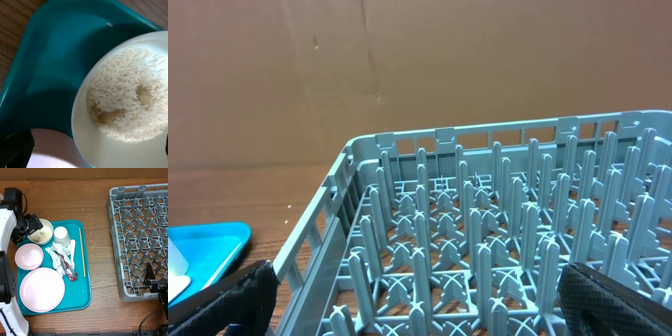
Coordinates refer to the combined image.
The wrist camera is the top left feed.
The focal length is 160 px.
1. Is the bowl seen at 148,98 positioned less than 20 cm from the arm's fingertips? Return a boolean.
true
